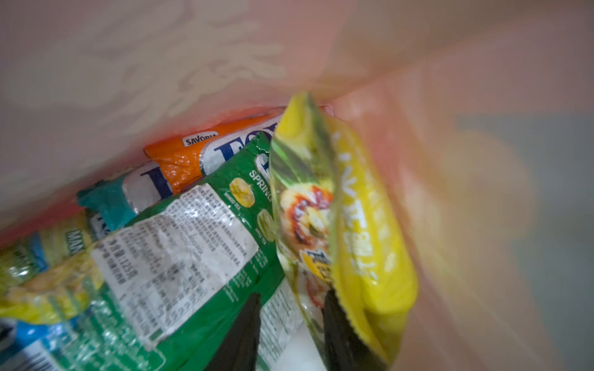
Estimate how far the green packet @ (184, 264) sits to the left or right of the gripper tips. (in centimeters) Return JSON. Use signs: + is right. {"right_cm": -6}
Along the line the hand is pointing, how far ahead of the fingertips does the green packet @ (184, 264) lie? (in centimeters) Return JSON. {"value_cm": 2}
